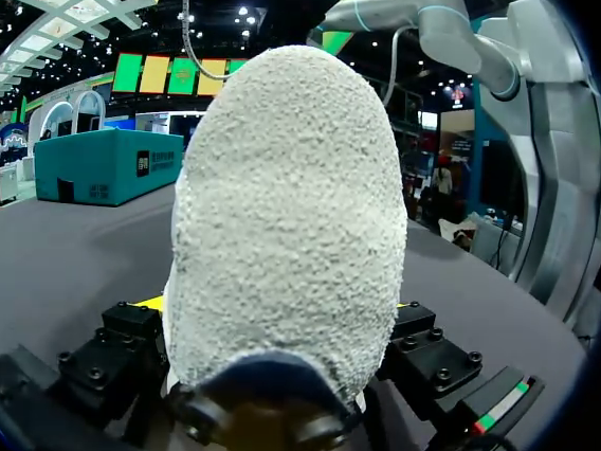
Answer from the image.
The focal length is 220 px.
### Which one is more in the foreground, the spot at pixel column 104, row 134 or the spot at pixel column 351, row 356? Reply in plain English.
The nearer one is the spot at pixel column 351, row 356.

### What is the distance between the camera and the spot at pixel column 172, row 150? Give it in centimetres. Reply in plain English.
I'd estimate 52.8 cm.

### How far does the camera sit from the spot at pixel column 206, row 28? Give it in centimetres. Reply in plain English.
The depth is 363.1 cm.

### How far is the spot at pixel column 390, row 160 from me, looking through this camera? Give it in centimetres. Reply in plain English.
5.6 cm from the camera.

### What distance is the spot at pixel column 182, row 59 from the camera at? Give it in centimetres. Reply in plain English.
The spot at pixel column 182, row 59 sits about 393.5 cm away.

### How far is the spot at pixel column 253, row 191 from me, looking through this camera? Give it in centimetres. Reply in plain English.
4.8 cm from the camera.

